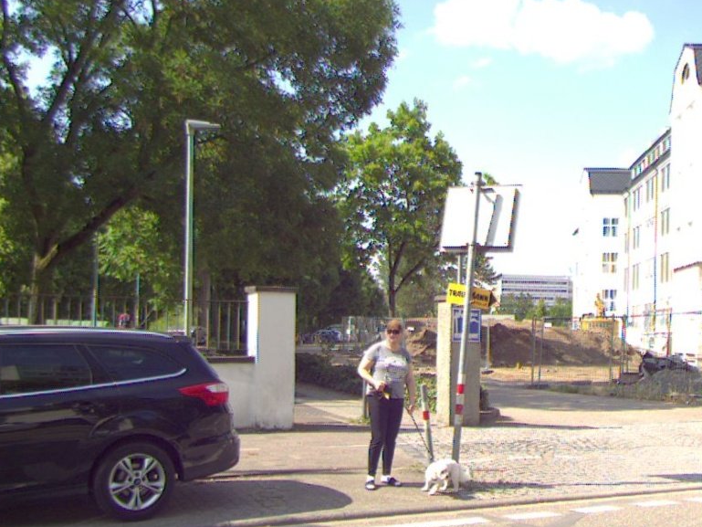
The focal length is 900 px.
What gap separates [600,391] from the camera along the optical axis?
20.5 metres

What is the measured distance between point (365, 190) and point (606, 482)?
37200 mm

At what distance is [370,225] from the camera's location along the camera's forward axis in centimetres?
4333

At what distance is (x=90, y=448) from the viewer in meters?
7.55

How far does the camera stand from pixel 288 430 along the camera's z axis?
12.0 meters

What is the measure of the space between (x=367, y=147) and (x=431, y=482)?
33.6 metres

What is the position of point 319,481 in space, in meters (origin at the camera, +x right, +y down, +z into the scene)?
(-0.30, 2.05, 8.74)

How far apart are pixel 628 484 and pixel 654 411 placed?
7.06 metres

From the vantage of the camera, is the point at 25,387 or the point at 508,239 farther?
the point at 508,239

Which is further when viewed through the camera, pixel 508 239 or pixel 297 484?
pixel 508 239

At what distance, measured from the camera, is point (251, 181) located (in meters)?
18.4

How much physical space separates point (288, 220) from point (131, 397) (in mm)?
13425

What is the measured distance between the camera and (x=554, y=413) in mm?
14928

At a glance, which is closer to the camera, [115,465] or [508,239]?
[115,465]

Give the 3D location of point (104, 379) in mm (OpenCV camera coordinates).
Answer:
(-1949, 906, 7465)

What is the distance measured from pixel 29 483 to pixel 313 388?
11240mm

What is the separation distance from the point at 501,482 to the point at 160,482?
335 centimetres

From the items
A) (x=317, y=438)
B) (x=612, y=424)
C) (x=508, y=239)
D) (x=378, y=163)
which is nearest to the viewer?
(x=508, y=239)

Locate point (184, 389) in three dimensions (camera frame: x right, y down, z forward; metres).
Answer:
(-1.38, 1.03, 7.75)

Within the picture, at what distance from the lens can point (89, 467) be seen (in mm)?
7405

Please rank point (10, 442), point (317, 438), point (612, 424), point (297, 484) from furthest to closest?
point (612, 424) → point (317, 438) → point (297, 484) → point (10, 442)

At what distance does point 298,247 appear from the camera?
21.2 meters

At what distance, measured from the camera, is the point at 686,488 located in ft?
28.4
